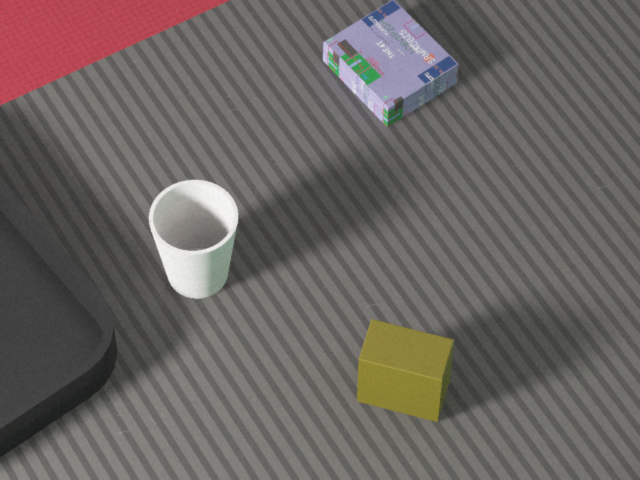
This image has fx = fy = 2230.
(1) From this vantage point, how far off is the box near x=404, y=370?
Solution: Approximately 166cm.
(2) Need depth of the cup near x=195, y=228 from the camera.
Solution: Approximately 178cm.
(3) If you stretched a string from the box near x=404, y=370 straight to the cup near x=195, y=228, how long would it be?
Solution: Approximately 23cm.
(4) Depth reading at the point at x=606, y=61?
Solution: Approximately 191cm.
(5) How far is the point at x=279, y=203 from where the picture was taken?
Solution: Approximately 183cm.
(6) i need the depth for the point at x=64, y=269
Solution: Approximately 175cm.
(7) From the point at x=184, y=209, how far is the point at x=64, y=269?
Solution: Approximately 11cm.
